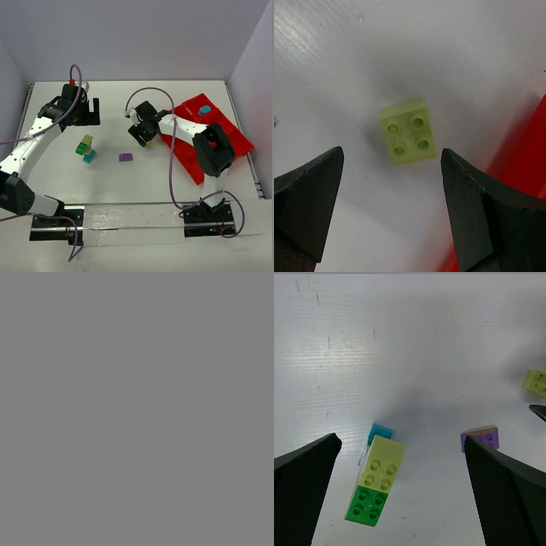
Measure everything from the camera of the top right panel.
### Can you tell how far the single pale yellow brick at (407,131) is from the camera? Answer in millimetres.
160 mm.

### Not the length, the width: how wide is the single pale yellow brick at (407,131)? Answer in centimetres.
About 3.0 cm across.

